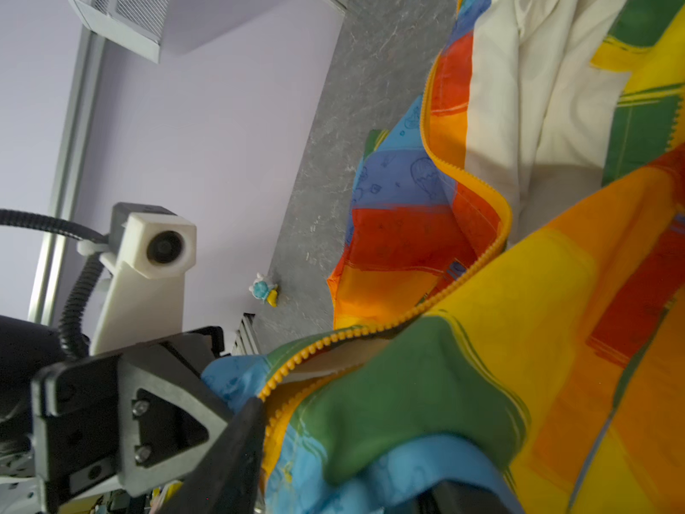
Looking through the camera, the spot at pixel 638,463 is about 143 millimeters away.
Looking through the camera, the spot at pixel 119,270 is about 159 millimeters away.
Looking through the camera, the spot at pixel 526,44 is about 205 millimeters away.
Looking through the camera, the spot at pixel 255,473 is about 85 millimeters away.
